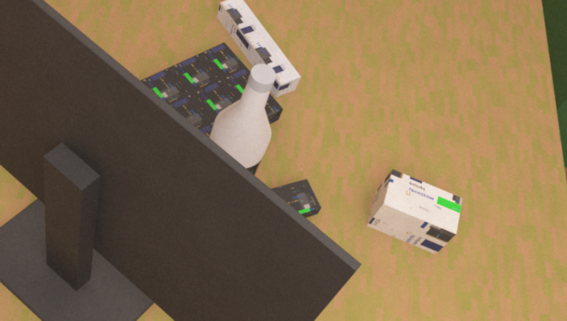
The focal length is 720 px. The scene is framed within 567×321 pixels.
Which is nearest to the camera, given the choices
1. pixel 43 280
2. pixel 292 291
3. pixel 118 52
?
pixel 292 291

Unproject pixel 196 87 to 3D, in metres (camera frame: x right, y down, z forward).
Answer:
(-0.139, -0.115, 1.142)

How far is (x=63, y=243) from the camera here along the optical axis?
856 millimetres

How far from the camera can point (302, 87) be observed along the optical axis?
1.241m

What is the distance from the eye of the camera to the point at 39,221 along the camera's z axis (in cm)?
97.9

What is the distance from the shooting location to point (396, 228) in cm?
110.5

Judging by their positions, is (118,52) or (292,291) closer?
(292,291)

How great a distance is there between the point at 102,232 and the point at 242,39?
515 mm

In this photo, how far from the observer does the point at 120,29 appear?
1206 mm

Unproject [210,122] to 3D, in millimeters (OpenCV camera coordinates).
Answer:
(-113, -60, 1114)

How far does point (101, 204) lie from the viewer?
30.83 inches

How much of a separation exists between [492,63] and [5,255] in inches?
37.40

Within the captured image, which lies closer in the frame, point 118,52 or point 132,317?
point 132,317

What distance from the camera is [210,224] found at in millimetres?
654

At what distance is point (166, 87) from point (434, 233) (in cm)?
47.1

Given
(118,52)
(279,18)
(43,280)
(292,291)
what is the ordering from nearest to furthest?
(292,291)
(43,280)
(118,52)
(279,18)

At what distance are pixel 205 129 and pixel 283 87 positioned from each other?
0.169 m

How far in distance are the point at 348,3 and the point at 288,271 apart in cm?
87.4

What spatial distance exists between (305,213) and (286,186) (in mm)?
52

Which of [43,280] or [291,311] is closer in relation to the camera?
[291,311]

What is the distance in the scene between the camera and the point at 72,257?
86.7 cm

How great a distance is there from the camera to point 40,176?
2.775ft

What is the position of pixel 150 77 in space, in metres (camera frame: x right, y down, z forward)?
(-0.209, -0.130, 1.129)
